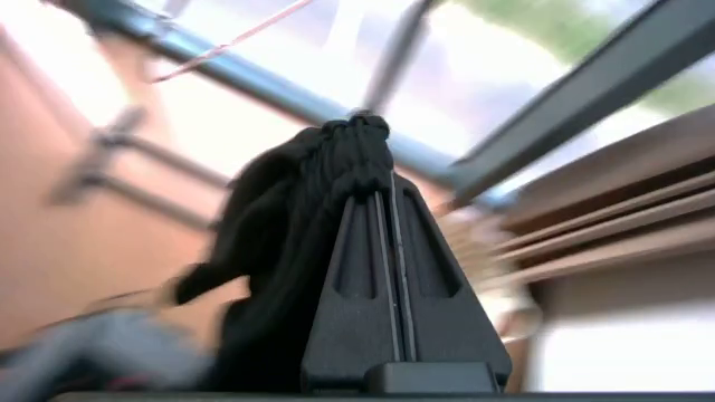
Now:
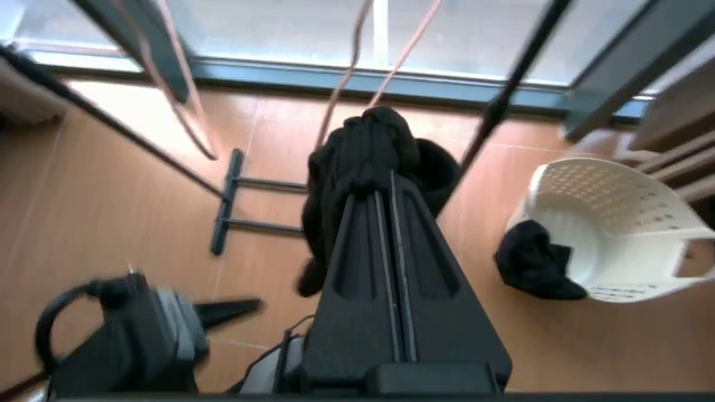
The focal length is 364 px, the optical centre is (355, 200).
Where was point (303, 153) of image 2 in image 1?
[207, 134]
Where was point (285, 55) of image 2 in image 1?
[223, 37]
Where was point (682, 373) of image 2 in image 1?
out of view
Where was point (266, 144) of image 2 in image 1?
[171, 113]
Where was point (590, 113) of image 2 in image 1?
[471, 184]
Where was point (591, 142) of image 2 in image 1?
[468, 213]
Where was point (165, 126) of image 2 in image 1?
[63, 54]
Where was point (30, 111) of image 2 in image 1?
out of view
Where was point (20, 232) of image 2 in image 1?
out of view
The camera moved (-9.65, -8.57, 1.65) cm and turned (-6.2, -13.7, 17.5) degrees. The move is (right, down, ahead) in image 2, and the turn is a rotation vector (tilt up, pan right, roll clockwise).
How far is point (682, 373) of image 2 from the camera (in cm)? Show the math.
Match in image 1: out of view, so can't triangulate
Depth ≈ 114.2 cm
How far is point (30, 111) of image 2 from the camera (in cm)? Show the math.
Match in image 1: out of view, so can't triangulate
Depth ≈ 153.7 cm
